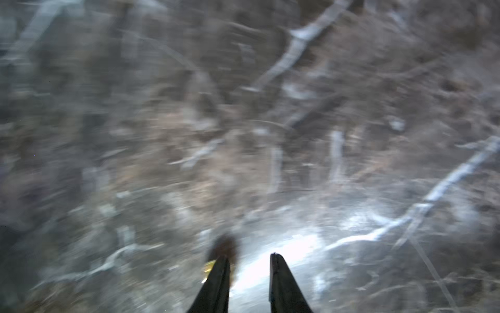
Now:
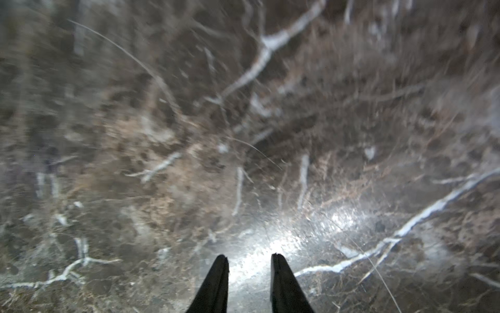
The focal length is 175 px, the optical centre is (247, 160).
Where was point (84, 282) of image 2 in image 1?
[129, 268]
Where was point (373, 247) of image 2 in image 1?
[404, 213]
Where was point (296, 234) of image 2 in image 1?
[331, 207]
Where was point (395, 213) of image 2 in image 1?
[423, 179]
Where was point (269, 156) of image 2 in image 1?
[301, 135]
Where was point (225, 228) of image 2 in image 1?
[263, 206]
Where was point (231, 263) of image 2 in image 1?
[268, 240]
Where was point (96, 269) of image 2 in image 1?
[139, 256]
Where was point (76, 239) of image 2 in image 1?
[120, 228]
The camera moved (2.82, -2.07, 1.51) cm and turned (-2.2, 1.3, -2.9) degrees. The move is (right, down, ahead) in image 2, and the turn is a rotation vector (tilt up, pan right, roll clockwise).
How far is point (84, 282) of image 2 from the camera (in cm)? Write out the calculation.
In image 1: (129, 268)
Lens distortion: small, but non-square pixels can throw off triangulation
Estimated depth ≈ 19.8 cm
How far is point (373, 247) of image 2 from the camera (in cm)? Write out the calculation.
In image 1: (404, 213)
Lens distortion: small, but non-square pixels can throw off triangulation
Estimated depth ≈ 13.5 cm
